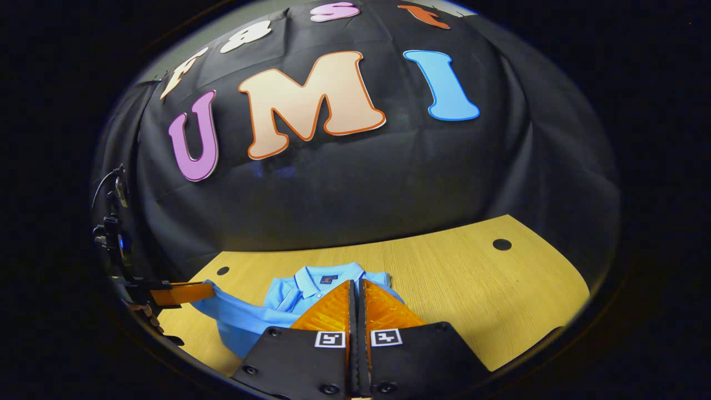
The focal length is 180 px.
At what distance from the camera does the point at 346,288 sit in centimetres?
12.0

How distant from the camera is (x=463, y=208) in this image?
45.9 centimetres

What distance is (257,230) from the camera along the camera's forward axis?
48.2cm

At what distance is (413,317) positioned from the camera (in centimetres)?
7.8

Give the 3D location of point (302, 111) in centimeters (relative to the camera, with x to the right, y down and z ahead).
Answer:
(-12.6, -24.8, 35.3)

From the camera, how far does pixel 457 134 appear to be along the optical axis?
0.373 meters

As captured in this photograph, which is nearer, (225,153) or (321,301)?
(321,301)

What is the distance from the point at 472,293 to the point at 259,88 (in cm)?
72.7

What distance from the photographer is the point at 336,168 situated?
1.341ft

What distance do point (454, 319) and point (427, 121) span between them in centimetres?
47.7

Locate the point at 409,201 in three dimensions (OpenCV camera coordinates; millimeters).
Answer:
(139, -7, 445)

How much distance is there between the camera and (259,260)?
0.482m

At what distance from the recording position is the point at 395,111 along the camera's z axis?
1.178 feet

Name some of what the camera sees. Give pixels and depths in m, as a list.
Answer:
- collar (322, 275): 0.392 m

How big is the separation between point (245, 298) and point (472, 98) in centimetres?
85.8

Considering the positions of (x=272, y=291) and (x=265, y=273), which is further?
(x=265, y=273)

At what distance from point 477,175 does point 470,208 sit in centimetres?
11.4

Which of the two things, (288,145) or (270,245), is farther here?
(270,245)
